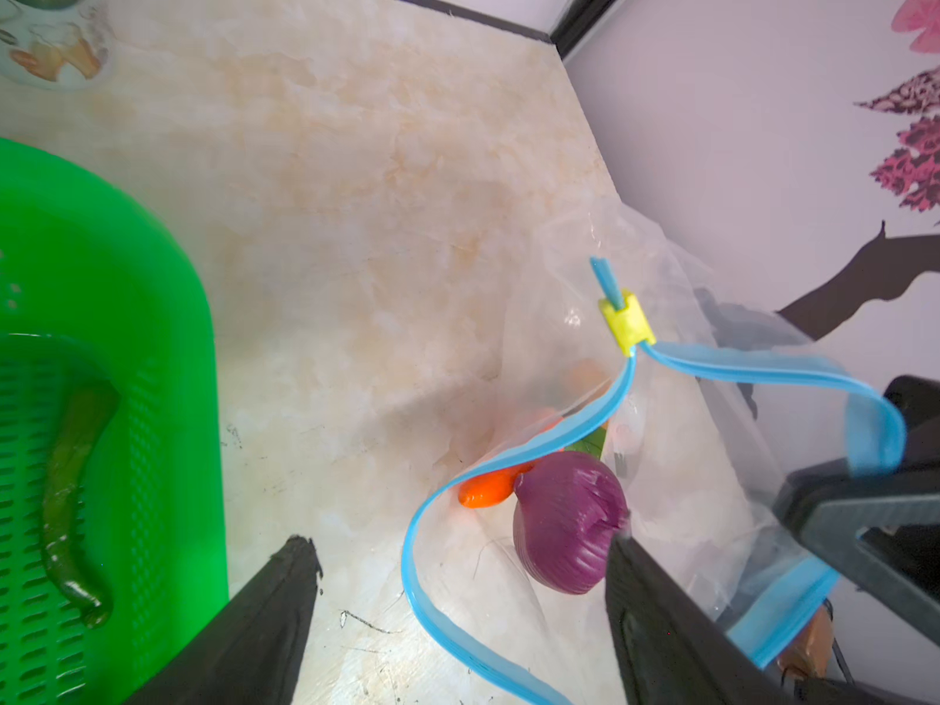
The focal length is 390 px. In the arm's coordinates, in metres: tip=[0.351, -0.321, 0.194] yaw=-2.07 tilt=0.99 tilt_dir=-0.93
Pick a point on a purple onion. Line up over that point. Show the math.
Purple onion: at (570, 515)
Spot straight below the gripper: (289, 532)
Error right in the picture ~ 0.114 m
Error up in the picture ~ 0.008 m
Picture right, in the arm's axes = (cos(yaw), sin(yaw)) = (cos(-2.07), sin(-2.07)) = (-0.479, -0.878)
Picture up, in the arm's axes = (-sin(yaw), cos(yaw)) = (0.878, -0.479)
Move = error right * picture right + error up * picture up = 0.114 * (-0.479, -0.878) + 0.008 * (0.878, -0.479) = (-0.048, -0.104) m
New position = tip + move = (0.351, -0.321) + (-0.048, -0.104) = (0.303, -0.425) m
Distance to move = sqrt((-0.048)**2 + (-0.104)**2) = 0.115 m
Lined up before the move (within 0.02 m)? 0.115 >= 0.02, so no
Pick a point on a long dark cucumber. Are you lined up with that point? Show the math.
Long dark cucumber: at (92, 405)
Spot straight below the gripper: (289, 532)
Error right in the picture ~ -0.102 m
Error up in the picture ~ 0.055 m
Picture right, in the arm's axes = (cos(yaw), sin(yaw)) = (cos(-2.07), sin(-2.07)) = (-0.479, -0.878)
Picture up, in the arm's axes = (-sin(yaw), cos(yaw)) = (0.878, -0.479)
Move = error right * picture right + error up * picture up = -0.102 * (-0.479, -0.878) + 0.055 * (0.878, -0.479) = (0.097, 0.063) m
New position = tip + move = (0.351, -0.321) + (0.097, 0.063) = (0.448, -0.258) m
Distance to move = sqrt(0.097**2 + 0.063**2) = 0.116 m
Lined up (within 0.02 m)? 0.116 >= 0.02, so no
